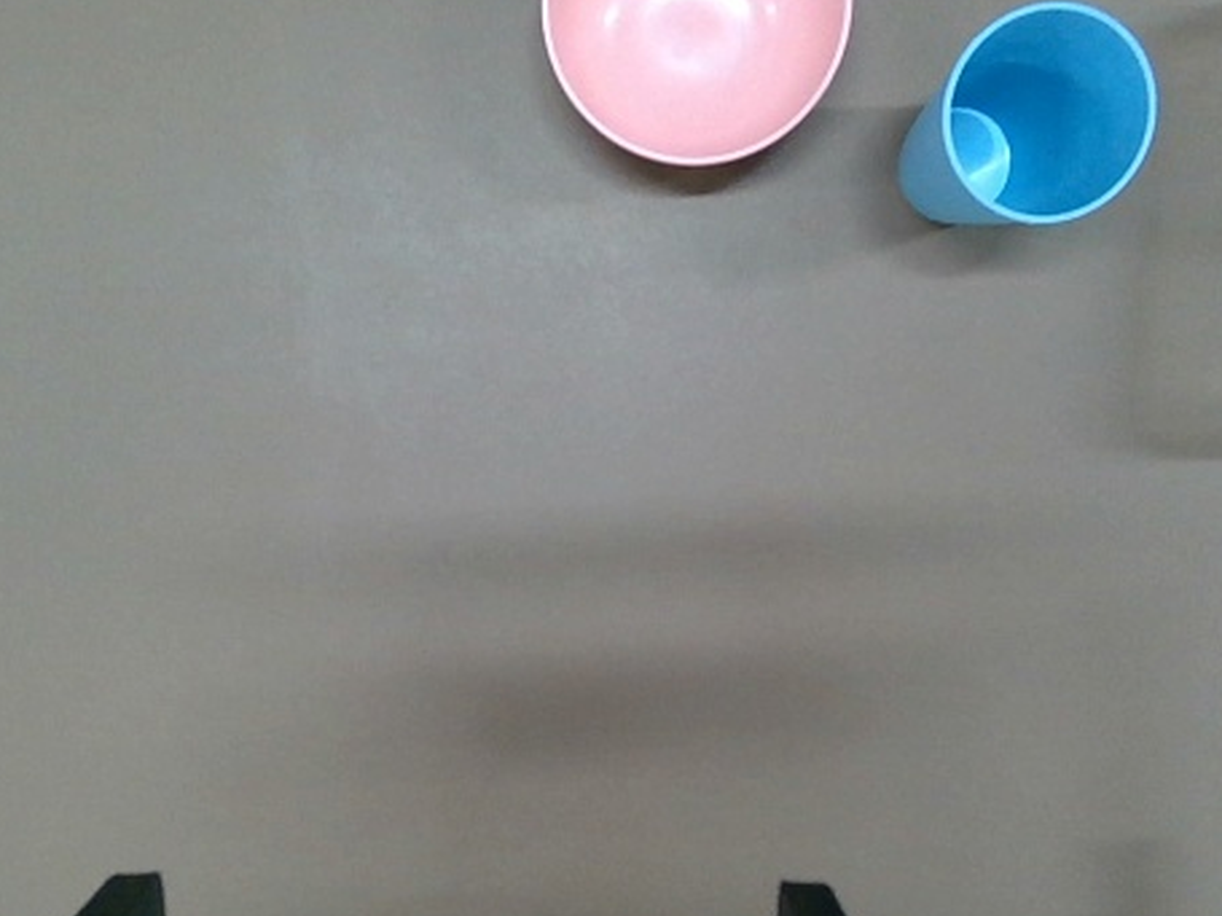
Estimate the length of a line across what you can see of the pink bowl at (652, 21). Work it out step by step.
Actual size ≈ 13.5 cm
Edge pixels: (543, 21), (850, 21)
Size in the image = 850 - 543 = 307 px
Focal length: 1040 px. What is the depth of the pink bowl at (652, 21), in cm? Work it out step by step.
Distance = focal length * actual size / size in the image = 1040 * 13.5 / 307 = 45.7 cm
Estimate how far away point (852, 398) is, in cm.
52.6
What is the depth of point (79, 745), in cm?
56.6
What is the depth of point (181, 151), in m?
0.518
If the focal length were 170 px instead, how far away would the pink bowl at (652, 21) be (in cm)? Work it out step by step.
Distance = focal length * actual size / size in the image = 170 * 13.5 / 307 = 7.5 cm
